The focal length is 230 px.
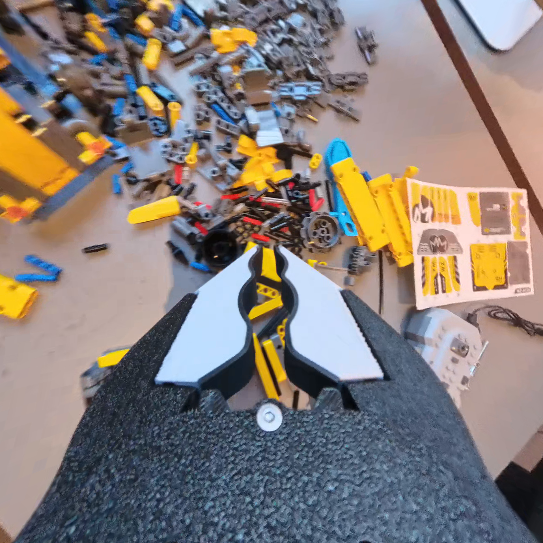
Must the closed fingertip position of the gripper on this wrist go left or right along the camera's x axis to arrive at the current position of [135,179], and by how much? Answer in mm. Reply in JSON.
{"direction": "left", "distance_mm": 110}

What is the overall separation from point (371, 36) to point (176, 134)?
224 millimetres

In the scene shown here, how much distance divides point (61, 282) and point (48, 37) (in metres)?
0.19

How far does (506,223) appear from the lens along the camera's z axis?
0.27 m

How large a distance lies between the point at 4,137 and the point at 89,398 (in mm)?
167

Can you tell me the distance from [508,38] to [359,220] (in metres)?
0.31

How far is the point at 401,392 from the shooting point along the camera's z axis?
0.06 m

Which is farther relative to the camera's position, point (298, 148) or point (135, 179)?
point (298, 148)

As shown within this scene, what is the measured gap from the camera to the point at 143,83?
0.19m

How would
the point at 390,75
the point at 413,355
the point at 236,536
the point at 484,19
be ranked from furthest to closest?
the point at 484,19, the point at 390,75, the point at 413,355, the point at 236,536

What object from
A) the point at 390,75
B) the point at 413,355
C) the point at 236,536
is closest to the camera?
the point at 236,536

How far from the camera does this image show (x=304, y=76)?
21.4 cm

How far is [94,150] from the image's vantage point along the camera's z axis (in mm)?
160

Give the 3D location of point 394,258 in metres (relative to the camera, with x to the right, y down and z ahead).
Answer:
(0.122, -0.013, 0.225)

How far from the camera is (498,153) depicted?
0.27m

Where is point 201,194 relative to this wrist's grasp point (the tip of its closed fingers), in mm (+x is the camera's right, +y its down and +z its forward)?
(-61, -54, 48)

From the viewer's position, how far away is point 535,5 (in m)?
0.28

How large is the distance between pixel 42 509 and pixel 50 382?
18.8 cm

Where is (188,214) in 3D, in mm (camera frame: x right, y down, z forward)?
(-72, -49, 197)

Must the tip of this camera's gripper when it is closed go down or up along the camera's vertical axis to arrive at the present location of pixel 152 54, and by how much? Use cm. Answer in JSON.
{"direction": "up", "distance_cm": 16.4}

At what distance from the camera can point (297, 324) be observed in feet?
0.27

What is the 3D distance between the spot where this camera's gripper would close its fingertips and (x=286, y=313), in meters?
0.08

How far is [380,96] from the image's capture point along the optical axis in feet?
0.79

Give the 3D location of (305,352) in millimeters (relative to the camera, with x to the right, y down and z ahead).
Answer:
(10, 25, 71)

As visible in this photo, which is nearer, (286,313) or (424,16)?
(286,313)
